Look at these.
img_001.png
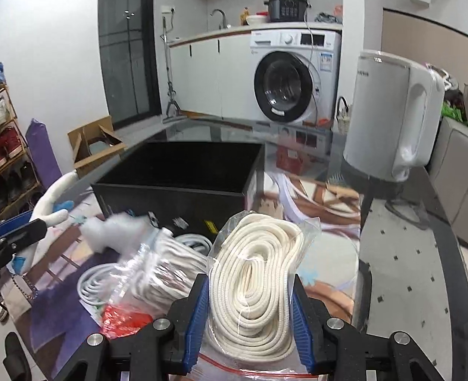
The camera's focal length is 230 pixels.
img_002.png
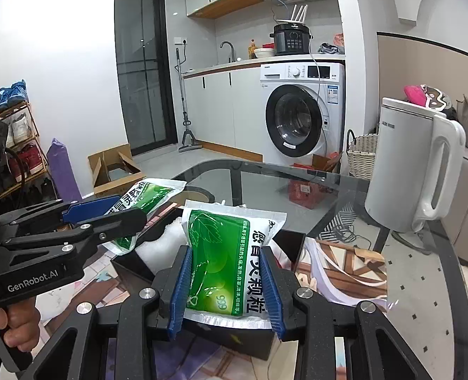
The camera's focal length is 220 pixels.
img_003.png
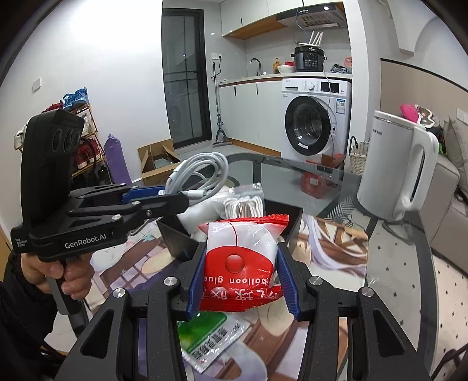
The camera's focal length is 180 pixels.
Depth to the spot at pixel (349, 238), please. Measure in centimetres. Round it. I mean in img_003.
28
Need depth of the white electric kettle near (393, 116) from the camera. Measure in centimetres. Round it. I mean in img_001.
30
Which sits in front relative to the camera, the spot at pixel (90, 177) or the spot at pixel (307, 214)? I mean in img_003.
spot at pixel (307, 214)
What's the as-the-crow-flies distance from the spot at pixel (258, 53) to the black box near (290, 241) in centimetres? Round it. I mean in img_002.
169
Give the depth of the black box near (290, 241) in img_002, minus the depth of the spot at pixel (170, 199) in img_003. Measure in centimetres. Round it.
8
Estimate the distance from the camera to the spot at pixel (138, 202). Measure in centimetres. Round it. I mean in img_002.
17
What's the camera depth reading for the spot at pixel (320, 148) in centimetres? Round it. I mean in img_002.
127
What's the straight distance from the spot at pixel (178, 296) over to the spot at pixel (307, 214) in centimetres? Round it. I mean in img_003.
35
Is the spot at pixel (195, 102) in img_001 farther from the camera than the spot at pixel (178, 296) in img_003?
yes
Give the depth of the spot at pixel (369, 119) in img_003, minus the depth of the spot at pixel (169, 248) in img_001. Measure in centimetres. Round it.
81
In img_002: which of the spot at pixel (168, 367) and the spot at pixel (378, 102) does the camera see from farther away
spot at pixel (378, 102)
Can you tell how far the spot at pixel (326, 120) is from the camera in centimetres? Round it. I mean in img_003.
106
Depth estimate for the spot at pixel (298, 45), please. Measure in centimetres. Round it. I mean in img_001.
114
